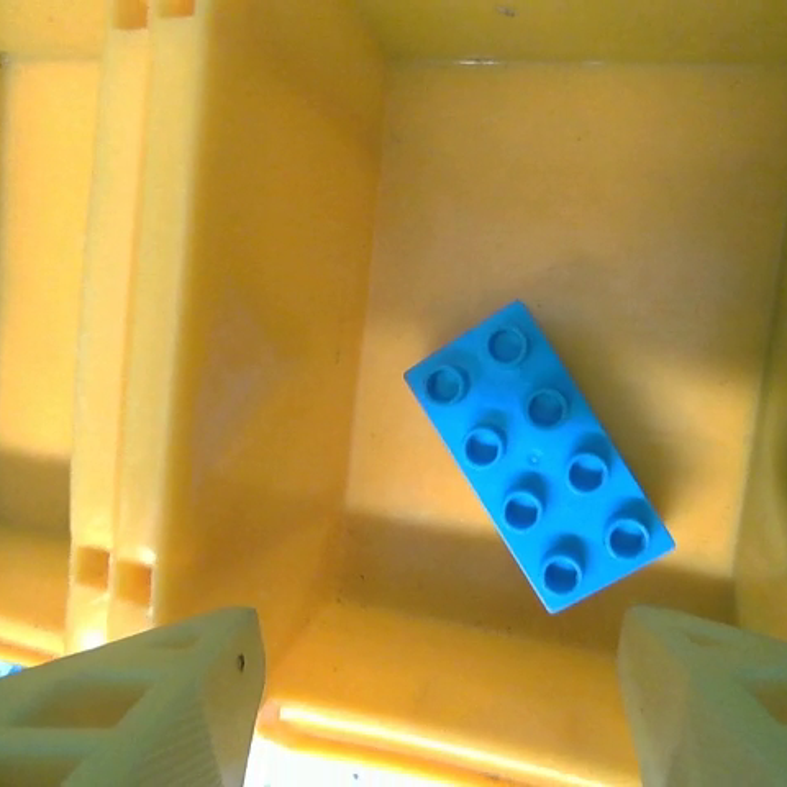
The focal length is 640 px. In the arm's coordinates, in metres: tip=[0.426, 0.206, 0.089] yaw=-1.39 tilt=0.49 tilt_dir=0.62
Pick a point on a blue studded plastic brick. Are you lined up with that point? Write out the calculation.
Blue studded plastic brick: at (540, 453)
Where the gripper would land: (501, 530)
Error right in the picture ≈ 0.011 m
Error up in the picture ≈ 0.022 m
Picture right, in the arm's axes = (cos(yaw), sin(yaw)) = (cos(-1.39), sin(-1.39)) = (0.180, -0.984)
Picture up, in the arm's axes = (-sin(yaw), cos(yaw)) = (0.984, 0.180)
Move = error right × picture right + error up × picture up = 0.011 × (0.180, -0.984) + 0.022 × (0.984, 0.180) = (0.024, -0.007) m
Goal = tip + move = (0.426, 0.206) + (0.024, -0.007) = (0.450, 0.199) m
Distance to move = √(0.024² + (-0.007)²) = 0.025 m
Lined up (within 0.02 m)? 0.025 ≥ 0.02, so no
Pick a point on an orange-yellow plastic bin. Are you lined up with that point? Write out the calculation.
Orange-yellow plastic bin: at (594, 197)
Where the gripper would land: (501, 530)
Error right in the picture ≈ 0.023 m
Error up in the picture ≈ 0.081 m
Picture right, in the arm's axes = (cos(yaw), sin(yaw)) = (cos(-1.39), sin(-1.39)) = (0.180, -0.984)
Picture up, in the arm's axes = (-sin(yaw), cos(yaw)) = (0.984, 0.180)
Move = error right × picture right + error up × picture up = 0.023 × (0.180, -0.984) + 0.081 × (0.984, 0.180) = (0.084, -0.008) m
Goal = tip + move = (0.426, 0.206) + (0.084, -0.008) = (0.510, 0.198) m
Distance to move = √(0.084² + (-0.008)²) = 0.084 m
Lined up (within 0.02 m)? 0.084 ≥ 0.02, so no
